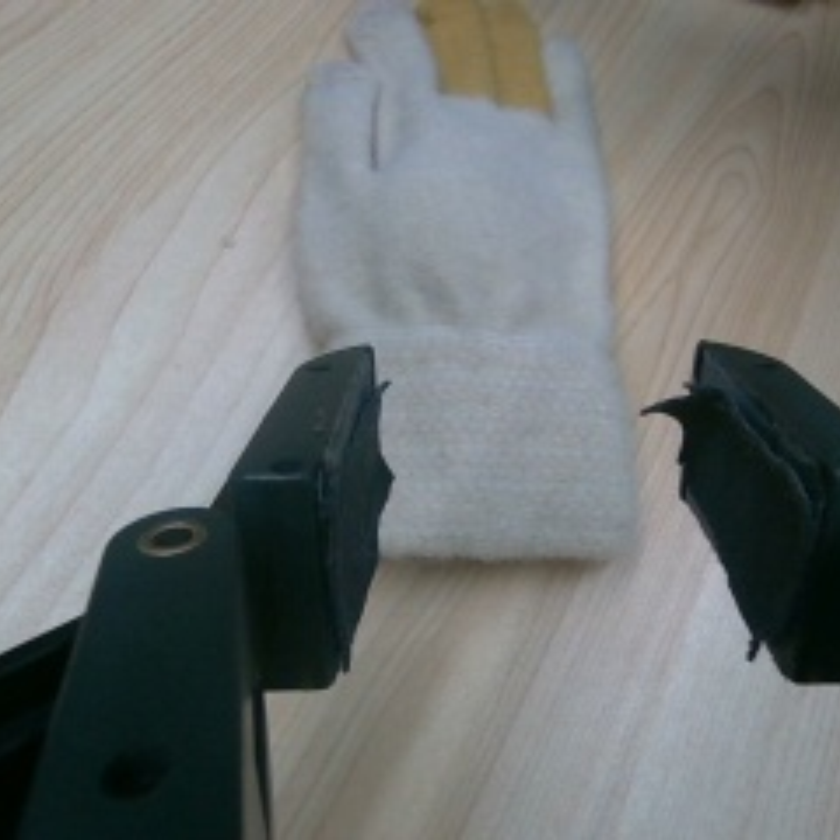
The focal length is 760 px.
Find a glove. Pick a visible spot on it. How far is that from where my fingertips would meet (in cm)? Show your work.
Where the fingertips would meet: at (548, 470), depth: about 11.4 cm
Glove: at (453, 225), depth: about 20.7 cm
Forward = object depth - fingertip depth = 20.7 - 11.4 = 9.3 cm
Right of the fingertips: about -1.8 cm
Down from the fingertips: about -6.0 cm
Straight-line distance = sqrt(forward^2 + right^2 + down^2) = sqrt(9.3^2 + (-1.8)^2 + (-6.0)^2) = 11.2 cm
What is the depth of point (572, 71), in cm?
25.7
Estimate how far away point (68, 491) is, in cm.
17.1
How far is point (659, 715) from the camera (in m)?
0.17
